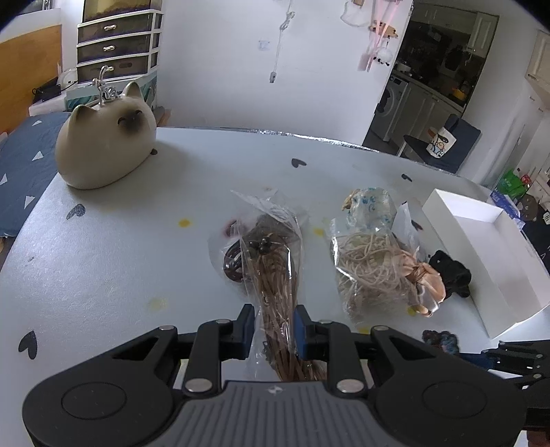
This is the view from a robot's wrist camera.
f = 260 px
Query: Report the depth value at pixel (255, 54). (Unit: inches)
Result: 36.6 inches
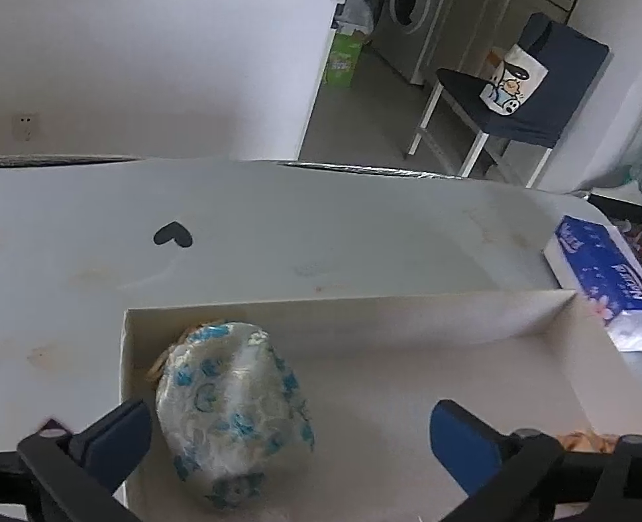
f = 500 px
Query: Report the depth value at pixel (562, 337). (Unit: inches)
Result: 14.1 inches
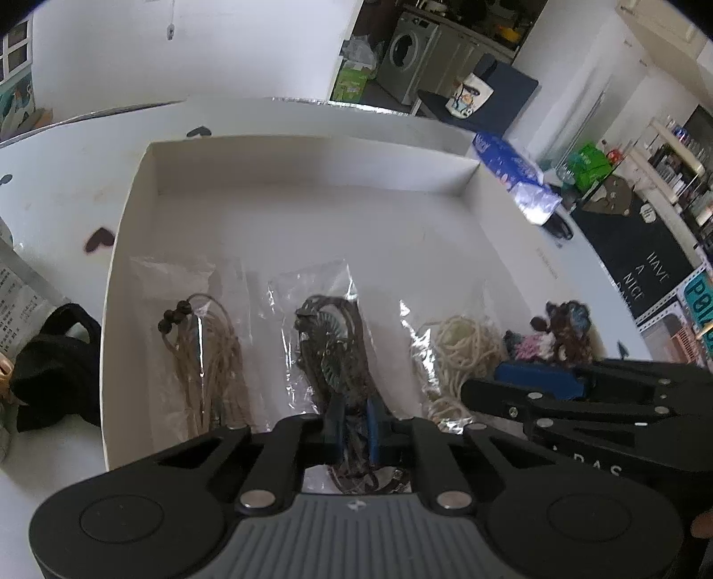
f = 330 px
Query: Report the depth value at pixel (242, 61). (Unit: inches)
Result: 32.6 inches
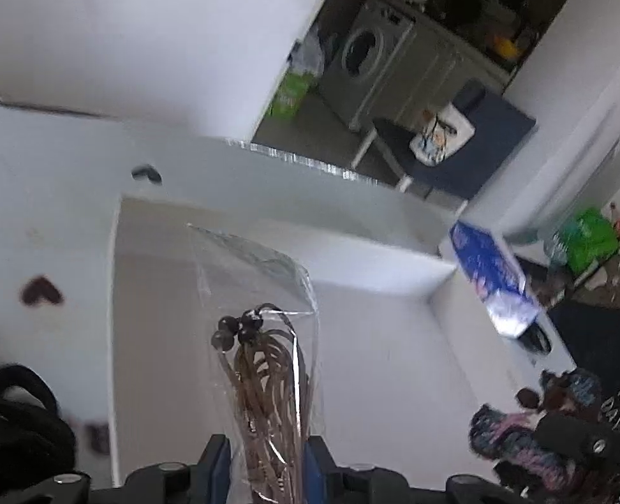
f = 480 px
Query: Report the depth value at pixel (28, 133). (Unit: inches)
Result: 15.2 inches
